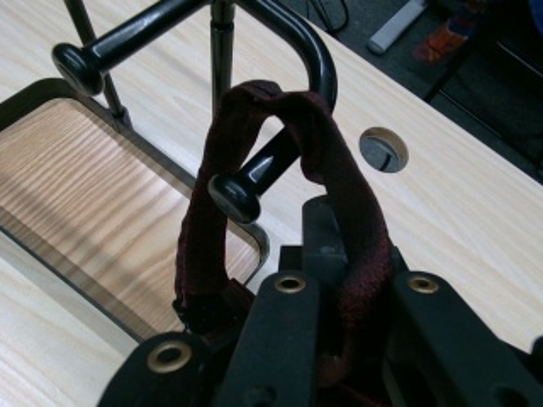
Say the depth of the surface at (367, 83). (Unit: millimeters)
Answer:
Maybe 367 millimeters.
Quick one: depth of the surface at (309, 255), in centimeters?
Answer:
Maybe 8.3 centimeters.
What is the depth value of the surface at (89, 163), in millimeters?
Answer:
Around 269 millimeters.
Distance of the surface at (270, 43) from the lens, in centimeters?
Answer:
That's 36.2 centimeters.
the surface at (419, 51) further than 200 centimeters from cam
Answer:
no
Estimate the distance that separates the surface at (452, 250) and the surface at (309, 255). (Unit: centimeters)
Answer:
I'd say 26.8 centimeters.
